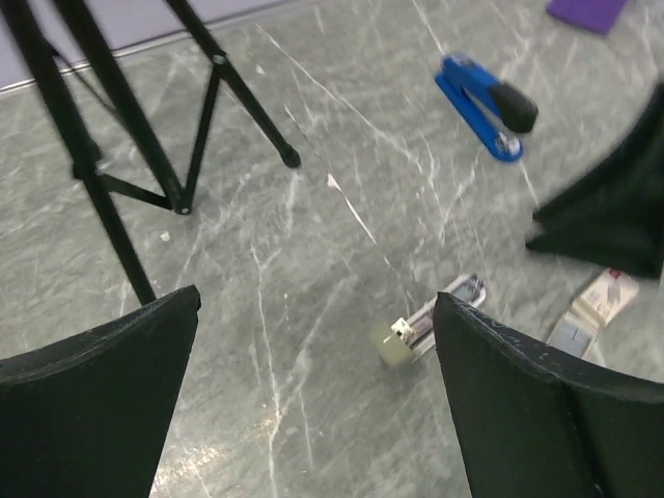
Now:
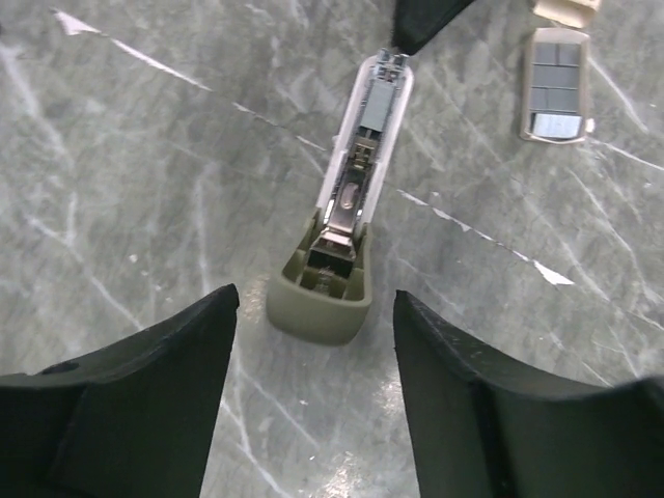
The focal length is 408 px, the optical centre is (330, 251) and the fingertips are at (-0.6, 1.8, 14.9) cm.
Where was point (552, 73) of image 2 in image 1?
[569, 339]
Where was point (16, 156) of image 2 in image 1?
[267, 218]
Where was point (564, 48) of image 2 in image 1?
[581, 332]
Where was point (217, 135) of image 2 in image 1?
[366, 265]
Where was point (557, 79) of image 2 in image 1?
[572, 344]
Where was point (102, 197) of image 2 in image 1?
[291, 259]
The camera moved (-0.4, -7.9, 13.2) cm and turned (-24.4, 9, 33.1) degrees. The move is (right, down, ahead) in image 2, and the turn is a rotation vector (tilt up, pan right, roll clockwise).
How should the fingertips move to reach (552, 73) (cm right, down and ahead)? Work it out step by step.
Match in image 1: (569, 339)
Lens distortion: small
Corrected for the turn = (569, 339) rotated by (24.4, -9, -33.1) degrees = (464, 45)
Shift in x = 464 - 552 = -88 px
Pixels from centre = 464 - 330 = 134 px
Depth = (focal length × move right - pixels from centre × move ahead) / shift = (408 × (-0.4) - 134 × 13.2) / (-88) = (-163.2 - 1768.8) / (-88) = -1932 / (-88) = 22.0 cm
Right of the camera ≈ 12.2 cm
Down from the camera ≈ -9.7 cm
Offset = (right, down, depth) - fingertips = (12.2, -9.7, 22.0) - (-0.6, 1.8, 14.9) = (12.8, -11.5, 7.1) cm
Would the fingertips close on that exact spot? no
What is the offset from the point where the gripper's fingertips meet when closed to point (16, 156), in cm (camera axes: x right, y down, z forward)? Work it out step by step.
Match in image 1: (267, 218)
Lens distortion: small
Corrected for the turn = (267, 218) rotated by (24.4, -9, -33.1) degrees = (127, 100)
Shift in x = 127 - 16 = 111 px
Pixels from centre = 127 - 330 = -203 px
Depth = (focal length × move right - pixels from centre × move ahead) / shift = (408 × (-0.4) - (-203) × 13.2) / 111 = (-163.2 - (-2679.6)) / 111 = 2516.4 / 111 = 22.7 cm
Right of the camera ≈ -17.8 cm
Down from the camera ≈ -5.4 cm
Offset = (right, down, depth) - fingertips = (-17.8, -5.4, 22.7) - (-0.6, 1.8, 14.9) = (-17.2, -7.2, 7.8) cm
Would the fingertips close on that exact spot? no
